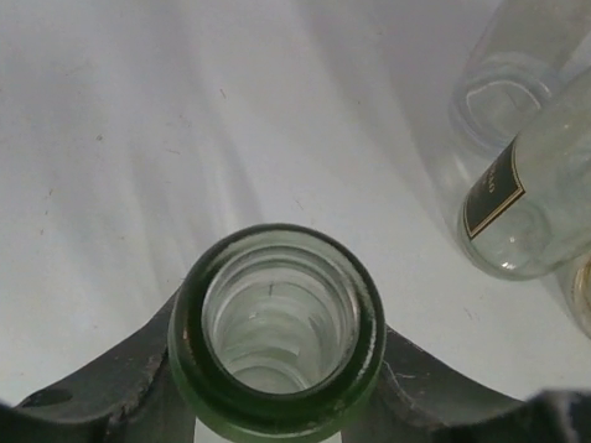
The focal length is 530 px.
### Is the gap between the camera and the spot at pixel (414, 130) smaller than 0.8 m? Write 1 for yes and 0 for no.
1

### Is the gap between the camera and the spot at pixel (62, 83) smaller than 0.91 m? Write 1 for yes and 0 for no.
1

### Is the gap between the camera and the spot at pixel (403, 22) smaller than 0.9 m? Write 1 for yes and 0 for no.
1

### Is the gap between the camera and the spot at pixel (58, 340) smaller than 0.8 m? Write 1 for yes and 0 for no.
1

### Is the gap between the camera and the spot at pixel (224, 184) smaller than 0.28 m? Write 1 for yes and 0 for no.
0

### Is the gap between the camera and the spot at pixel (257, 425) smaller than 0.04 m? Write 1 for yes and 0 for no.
0

